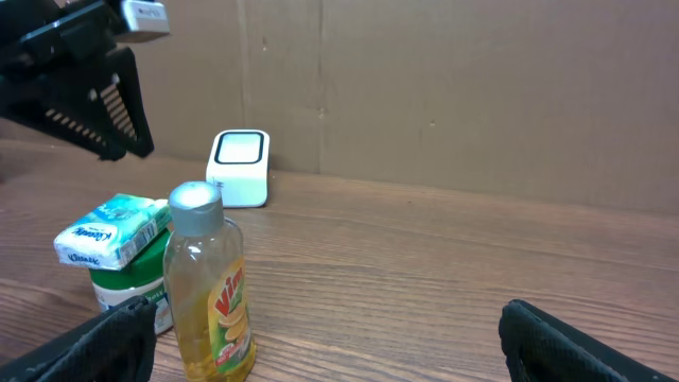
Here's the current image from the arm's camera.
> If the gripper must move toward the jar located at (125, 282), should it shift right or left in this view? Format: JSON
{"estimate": "left"}
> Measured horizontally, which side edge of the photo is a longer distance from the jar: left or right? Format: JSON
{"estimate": "right"}
